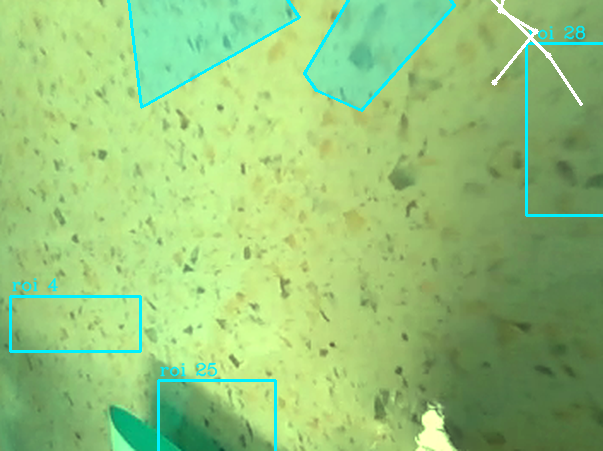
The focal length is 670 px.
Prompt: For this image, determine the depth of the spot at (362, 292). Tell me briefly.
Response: Looks like 10.0 cm.

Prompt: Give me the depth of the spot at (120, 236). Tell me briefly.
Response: Depth: 14.7 cm.

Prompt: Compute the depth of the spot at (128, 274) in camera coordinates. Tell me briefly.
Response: About 14.7 cm from the camera.

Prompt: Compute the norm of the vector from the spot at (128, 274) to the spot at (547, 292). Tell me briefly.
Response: The distance is about 9.6 cm.

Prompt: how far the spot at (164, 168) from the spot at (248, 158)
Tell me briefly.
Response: 2.4 cm

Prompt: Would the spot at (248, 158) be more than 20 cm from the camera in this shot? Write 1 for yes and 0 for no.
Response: 0

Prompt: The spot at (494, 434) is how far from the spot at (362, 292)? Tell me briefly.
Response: 2.8 cm or so.

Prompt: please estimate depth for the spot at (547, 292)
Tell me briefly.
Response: 7.8 cm, roughly.

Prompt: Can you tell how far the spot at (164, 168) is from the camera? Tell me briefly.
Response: Maybe 13.0 cm.

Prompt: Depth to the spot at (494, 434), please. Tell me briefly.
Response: Its depth is about 8.8 cm.

